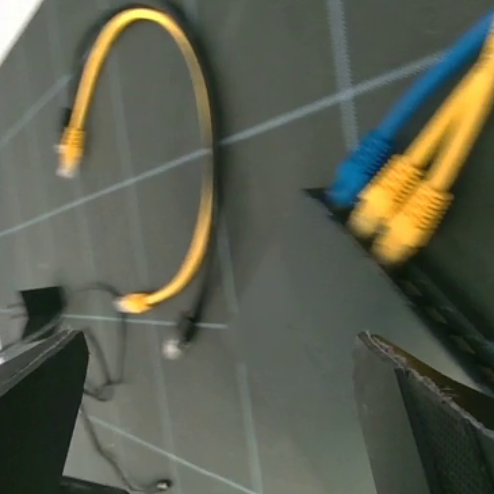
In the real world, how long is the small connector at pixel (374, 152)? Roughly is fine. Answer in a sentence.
The overall length of the small connector at pixel (374, 152) works out to 35 millimetres.
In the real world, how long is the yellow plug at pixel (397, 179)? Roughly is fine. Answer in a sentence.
The overall length of the yellow plug at pixel (397, 179) works out to 34 millimetres.
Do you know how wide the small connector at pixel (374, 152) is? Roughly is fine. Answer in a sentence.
For the small connector at pixel (374, 152), the width is 14 millimetres.
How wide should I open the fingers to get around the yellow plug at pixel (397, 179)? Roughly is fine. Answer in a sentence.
The true width of the yellow plug at pixel (397, 179) is 15 millimetres.
